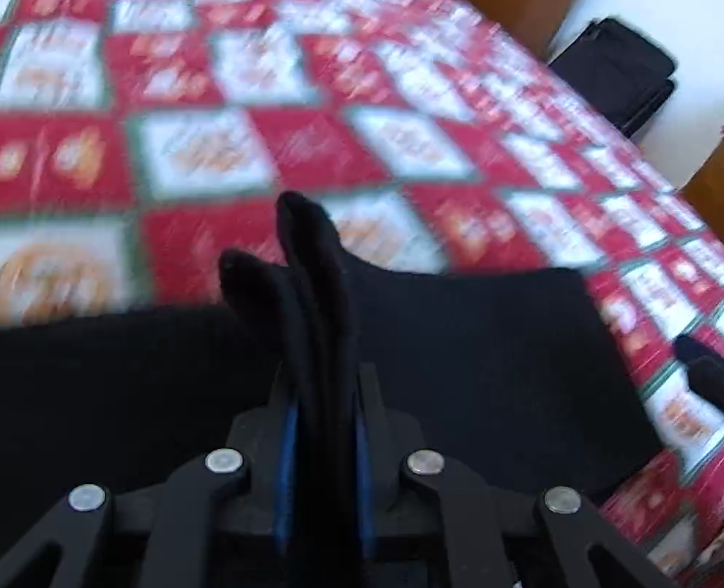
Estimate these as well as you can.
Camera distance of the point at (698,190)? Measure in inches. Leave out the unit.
50.1
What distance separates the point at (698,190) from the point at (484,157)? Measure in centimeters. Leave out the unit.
145.0
